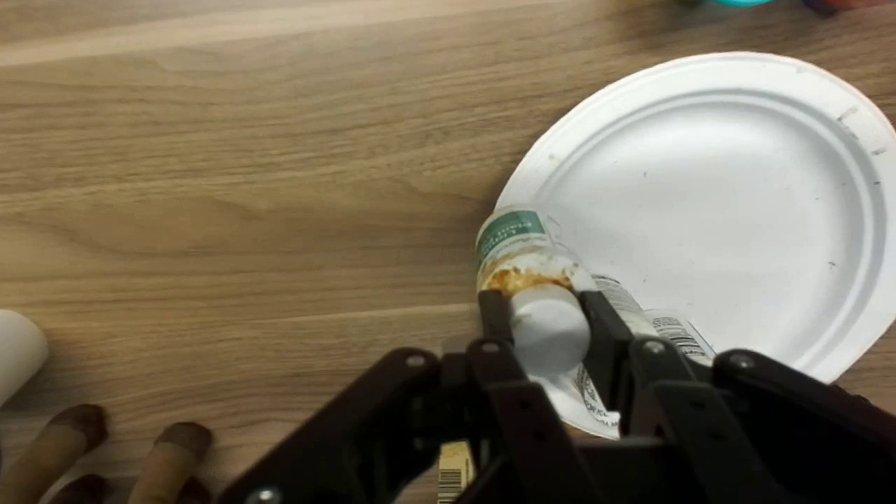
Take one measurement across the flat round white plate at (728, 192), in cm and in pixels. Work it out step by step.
Real span ≈ 13.7 cm
Edges: (667, 308), (811, 64)
Span in pixels = √((811 - 667)² + (308 - 64)²) = 283 px
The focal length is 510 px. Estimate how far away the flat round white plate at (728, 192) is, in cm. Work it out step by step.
Distance = focal length · real span / span in pixels = 510 · 13.7 / 283 = 24.7 cm
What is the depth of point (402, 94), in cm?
25.6
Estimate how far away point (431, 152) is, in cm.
26.6
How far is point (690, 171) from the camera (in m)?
0.265
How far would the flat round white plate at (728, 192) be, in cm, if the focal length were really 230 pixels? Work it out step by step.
Distance = focal length · real span / span in pixels = 230 · 13.7 / 283 = 11.1 cm
